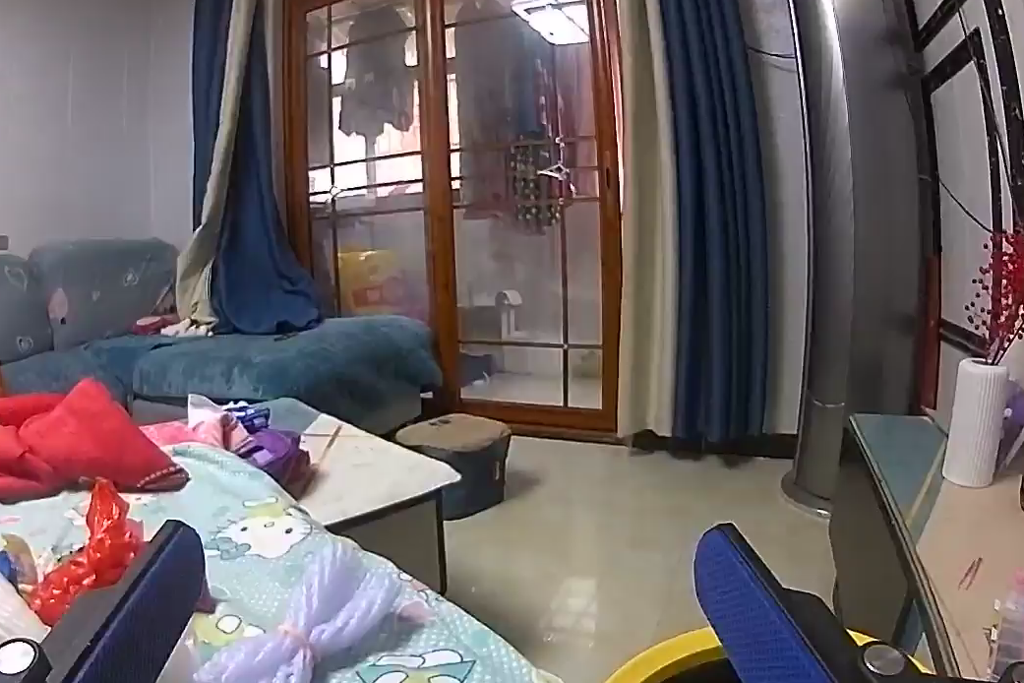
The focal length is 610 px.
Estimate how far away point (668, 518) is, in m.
1.654
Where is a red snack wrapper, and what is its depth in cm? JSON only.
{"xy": [113, 540], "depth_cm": 36.3}
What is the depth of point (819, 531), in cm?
143.3
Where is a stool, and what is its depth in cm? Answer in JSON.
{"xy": [468, 443], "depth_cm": 171.9}
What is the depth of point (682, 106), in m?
1.779
